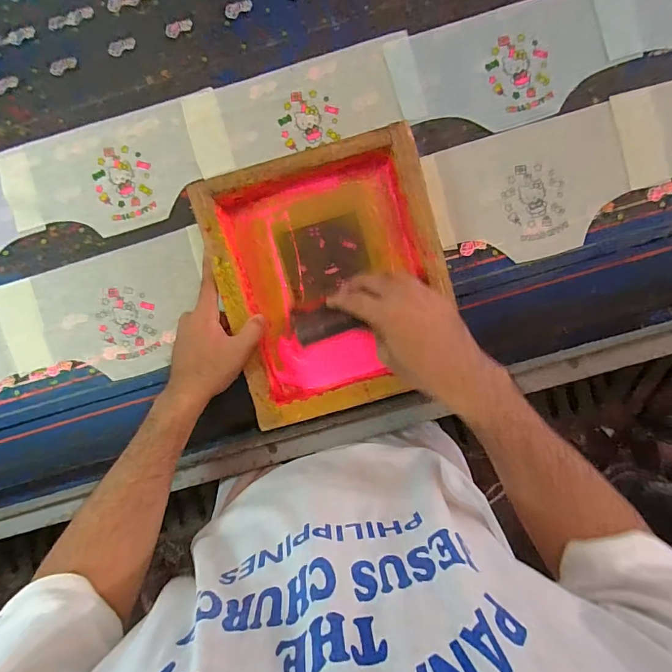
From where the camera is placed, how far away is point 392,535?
31.2 cm

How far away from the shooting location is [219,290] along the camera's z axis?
0.449m

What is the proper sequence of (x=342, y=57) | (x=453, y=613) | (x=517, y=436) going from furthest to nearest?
1. (x=342, y=57)
2. (x=517, y=436)
3. (x=453, y=613)

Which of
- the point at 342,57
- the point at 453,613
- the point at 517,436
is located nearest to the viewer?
the point at 453,613

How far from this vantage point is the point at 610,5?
0.493 meters

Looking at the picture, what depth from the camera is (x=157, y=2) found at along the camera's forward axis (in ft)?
1.583

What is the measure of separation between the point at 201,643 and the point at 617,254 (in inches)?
22.31

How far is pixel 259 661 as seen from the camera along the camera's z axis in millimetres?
225

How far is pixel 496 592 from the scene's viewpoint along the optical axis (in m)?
0.251

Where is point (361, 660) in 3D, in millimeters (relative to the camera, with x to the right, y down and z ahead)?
(13, 166, 214)

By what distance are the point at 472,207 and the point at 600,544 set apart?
356 millimetres

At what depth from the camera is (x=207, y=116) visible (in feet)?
1.588

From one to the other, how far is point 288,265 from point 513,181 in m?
0.287

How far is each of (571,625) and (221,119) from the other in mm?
565

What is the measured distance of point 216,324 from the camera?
1.440ft

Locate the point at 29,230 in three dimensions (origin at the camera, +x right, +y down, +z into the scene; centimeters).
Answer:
(-38.5, -13.2, 49.2)

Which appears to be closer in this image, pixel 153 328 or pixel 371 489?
pixel 371 489

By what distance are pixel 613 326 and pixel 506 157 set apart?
245mm

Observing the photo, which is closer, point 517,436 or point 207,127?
point 517,436

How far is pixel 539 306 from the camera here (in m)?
0.511

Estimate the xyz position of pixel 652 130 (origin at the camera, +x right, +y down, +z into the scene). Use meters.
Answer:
(0.379, -0.248, 0.504)

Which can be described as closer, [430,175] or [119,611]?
[119,611]

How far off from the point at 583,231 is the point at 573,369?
0.167 meters
